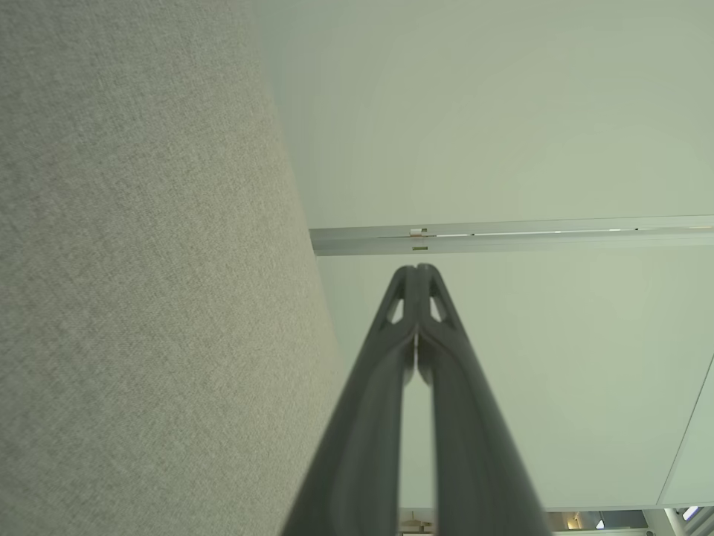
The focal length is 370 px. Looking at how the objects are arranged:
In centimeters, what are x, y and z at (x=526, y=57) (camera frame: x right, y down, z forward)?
(28.1, -35.0, 55.6)

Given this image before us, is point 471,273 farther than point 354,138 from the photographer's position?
Yes

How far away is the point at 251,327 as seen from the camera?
285mm

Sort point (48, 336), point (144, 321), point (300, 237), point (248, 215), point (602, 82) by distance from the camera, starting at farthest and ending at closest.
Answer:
point (602, 82) > point (300, 237) > point (248, 215) > point (144, 321) > point (48, 336)

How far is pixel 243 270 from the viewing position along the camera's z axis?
0.277 meters

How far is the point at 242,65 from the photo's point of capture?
282 millimetres

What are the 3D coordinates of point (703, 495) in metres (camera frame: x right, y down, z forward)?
(1.101, 0.734, 0.996)

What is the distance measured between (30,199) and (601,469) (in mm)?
1405

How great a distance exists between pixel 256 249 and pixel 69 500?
18.2 cm

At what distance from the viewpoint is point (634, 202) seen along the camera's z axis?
64.5 centimetres

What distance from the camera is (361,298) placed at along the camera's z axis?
0.904 m

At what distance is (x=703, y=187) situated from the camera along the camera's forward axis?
1.973 ft

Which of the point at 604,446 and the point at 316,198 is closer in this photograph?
the point at 316,198

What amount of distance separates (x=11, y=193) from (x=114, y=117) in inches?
2.27

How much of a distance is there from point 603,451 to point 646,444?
12.4 centimetres

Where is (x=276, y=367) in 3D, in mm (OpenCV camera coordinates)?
(-68, 85, 325)

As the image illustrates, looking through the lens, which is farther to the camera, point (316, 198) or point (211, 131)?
point (316, 198)

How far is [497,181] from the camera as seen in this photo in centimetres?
67.9

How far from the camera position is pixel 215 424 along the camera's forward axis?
0.239m

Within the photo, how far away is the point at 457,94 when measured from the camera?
23.99 inches

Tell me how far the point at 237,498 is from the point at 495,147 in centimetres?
64.1

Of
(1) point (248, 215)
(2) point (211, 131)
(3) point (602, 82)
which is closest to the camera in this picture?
(2) point (211, 131)

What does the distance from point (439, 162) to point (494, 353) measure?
532 millimetres
